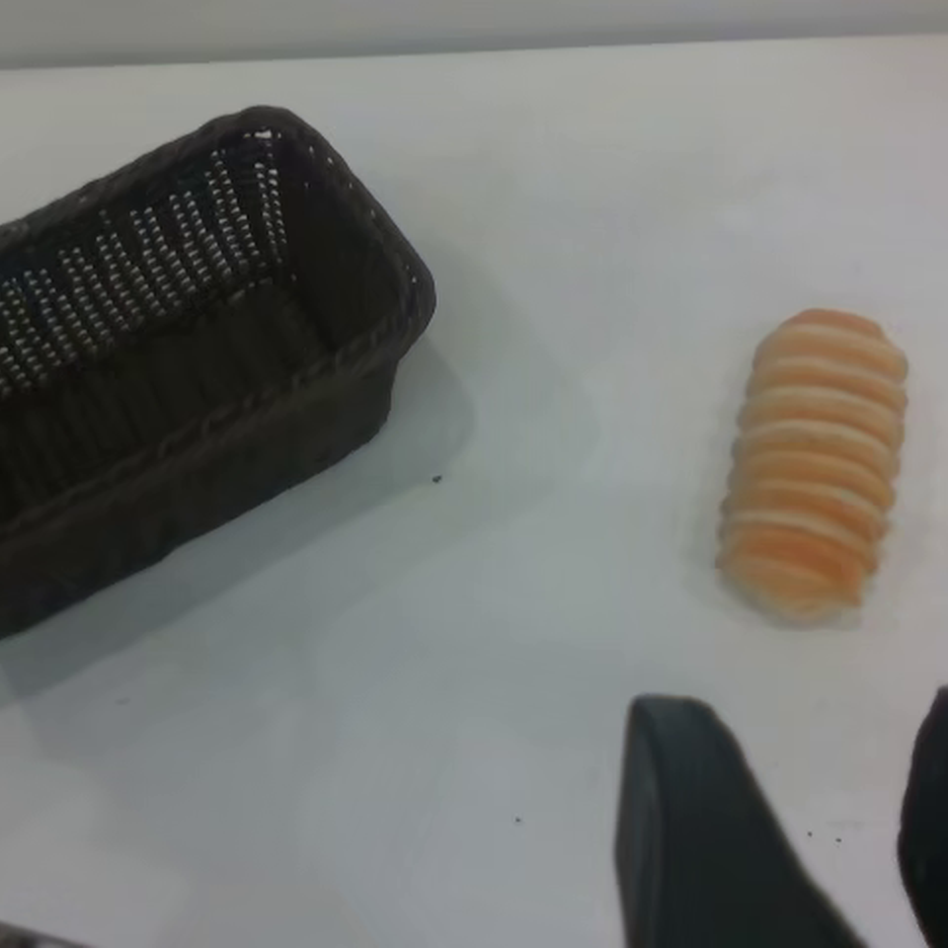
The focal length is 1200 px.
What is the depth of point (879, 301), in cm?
56.9
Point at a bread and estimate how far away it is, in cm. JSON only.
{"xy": [814, 465], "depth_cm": 47.7}
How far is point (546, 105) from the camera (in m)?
0.713
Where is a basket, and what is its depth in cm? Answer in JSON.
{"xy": [376, 237], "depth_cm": 51.6}
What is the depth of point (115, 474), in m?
0.476
